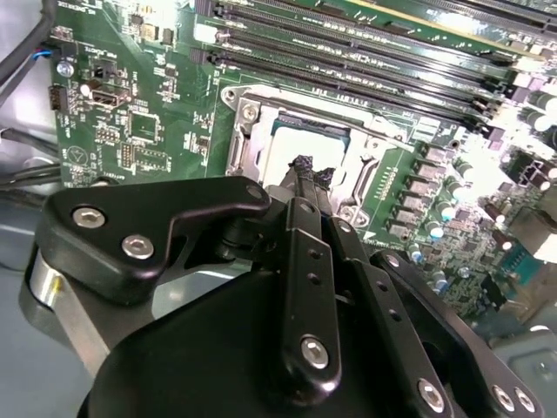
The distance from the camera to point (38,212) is 9.8 inches.
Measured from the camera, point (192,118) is 7.5 inches away.
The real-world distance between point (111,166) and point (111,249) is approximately 6.3 inches.
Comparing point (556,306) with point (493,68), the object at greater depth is point (556,306).
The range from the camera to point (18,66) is 5.9 inches.
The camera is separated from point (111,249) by 2.7 inches.
